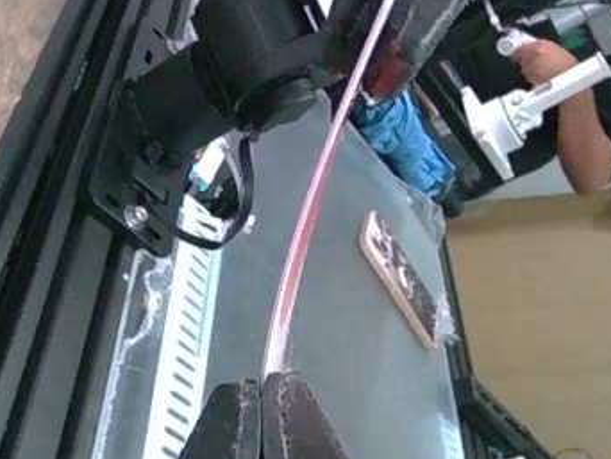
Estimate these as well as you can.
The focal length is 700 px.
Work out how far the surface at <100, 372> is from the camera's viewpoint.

35.4 cm

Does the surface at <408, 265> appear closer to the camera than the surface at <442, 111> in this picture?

Yes

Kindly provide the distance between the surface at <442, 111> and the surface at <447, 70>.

14.8 cm

